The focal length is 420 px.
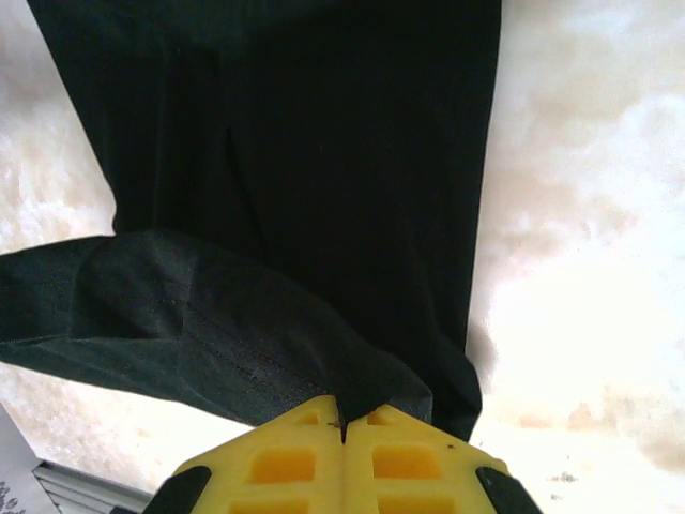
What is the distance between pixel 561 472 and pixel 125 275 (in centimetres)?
22.8

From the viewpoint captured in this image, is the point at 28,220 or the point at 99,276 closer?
the point at 99,276

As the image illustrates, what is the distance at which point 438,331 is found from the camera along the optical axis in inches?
7.77

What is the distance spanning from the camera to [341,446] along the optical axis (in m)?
0.070

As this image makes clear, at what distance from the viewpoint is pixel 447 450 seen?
0.224 feet

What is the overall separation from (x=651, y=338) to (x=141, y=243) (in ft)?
0.661

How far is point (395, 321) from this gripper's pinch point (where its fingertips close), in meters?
0.109

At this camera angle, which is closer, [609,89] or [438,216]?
[609,89]

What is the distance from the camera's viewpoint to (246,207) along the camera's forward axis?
217 millimetres

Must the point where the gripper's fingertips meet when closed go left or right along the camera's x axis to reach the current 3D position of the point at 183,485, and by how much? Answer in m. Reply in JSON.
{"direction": "left", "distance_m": 0.023}

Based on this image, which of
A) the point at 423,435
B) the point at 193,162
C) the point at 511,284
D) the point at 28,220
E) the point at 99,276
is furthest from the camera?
the point at 28,220

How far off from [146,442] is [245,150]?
36.4 centimetres

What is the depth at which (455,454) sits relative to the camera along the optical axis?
0.219 feet

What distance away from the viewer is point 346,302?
8.15 inches

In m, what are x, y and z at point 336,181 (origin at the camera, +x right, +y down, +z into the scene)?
(-0.003, -0.036, 0.189)

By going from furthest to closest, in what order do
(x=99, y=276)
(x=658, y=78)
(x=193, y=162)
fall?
(x=193, y=162)
(x=99, y=276)
(x=658, y=78)

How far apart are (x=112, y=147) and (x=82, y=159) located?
0.059m

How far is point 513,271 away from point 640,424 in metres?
0.091

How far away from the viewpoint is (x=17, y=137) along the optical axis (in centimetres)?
30.5

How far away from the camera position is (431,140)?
6.58 inches

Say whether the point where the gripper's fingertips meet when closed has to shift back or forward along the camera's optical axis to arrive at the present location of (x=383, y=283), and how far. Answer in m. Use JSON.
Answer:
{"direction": "forward", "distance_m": 0.104}

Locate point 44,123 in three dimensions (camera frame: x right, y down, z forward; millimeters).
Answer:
(-204, -94, 285)

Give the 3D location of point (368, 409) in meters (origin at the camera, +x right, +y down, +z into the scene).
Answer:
(0.005, 0.030, 0.084)

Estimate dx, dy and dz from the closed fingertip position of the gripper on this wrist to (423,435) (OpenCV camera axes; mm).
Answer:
(13, -5, -21)

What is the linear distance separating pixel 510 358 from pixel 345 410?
0.472ft

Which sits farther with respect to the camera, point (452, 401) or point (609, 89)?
point (452, 401)

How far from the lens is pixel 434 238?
0.604 ft
